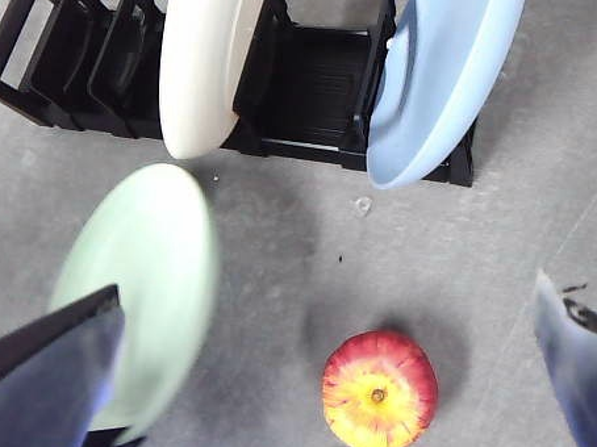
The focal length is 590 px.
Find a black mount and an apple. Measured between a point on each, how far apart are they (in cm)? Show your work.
Black mount: at (305, 96), depth ≈ 48.3 cm
Apple: at (379, 379), depth ≈ 34.4 cm
Gap in the image plane ≈ 19.2 cm
Depth gap = 48.3 − 34.4 = 13.9 cm
Total distance = √(gap in the image plane² + depth gap²) = √(19.2² + 13.9²) = 23.7 cm
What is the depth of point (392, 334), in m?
0.355
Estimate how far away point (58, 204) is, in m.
0.519
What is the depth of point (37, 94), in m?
0.518
